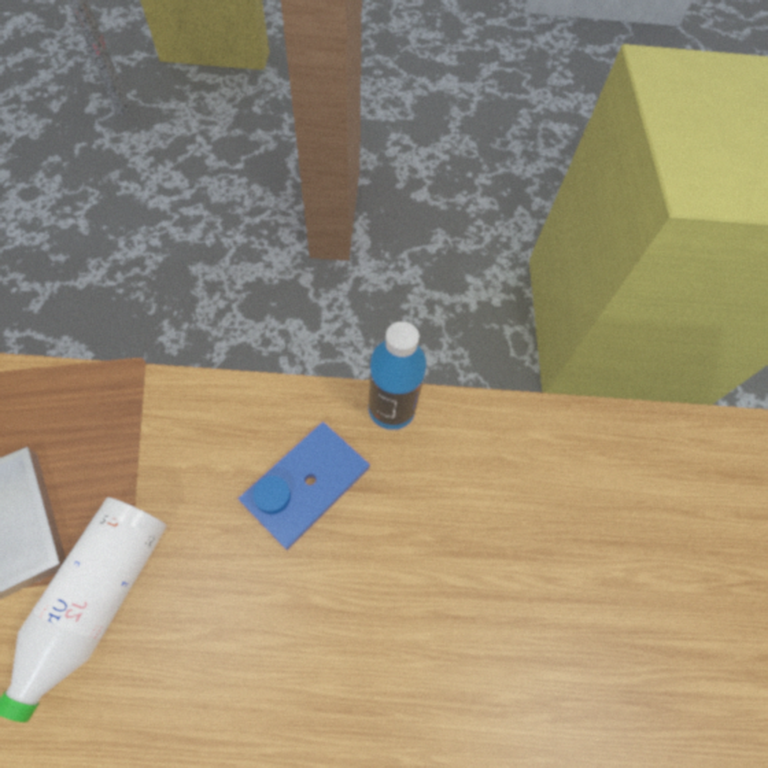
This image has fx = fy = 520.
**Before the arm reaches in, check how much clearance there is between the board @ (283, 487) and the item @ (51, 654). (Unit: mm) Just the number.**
72

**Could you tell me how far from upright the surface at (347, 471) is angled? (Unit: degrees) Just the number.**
90

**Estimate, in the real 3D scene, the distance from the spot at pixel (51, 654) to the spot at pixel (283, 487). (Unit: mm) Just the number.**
234

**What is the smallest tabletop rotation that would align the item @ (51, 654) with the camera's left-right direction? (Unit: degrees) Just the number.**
69

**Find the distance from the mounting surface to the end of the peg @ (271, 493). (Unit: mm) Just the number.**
15

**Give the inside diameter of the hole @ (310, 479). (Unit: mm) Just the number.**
13

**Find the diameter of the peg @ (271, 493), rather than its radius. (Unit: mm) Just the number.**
37

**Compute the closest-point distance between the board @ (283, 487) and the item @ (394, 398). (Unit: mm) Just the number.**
44

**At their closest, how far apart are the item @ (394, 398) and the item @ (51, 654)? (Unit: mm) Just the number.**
242

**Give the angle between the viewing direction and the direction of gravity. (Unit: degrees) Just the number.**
28

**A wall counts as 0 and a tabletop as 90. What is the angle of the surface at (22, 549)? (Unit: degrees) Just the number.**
90

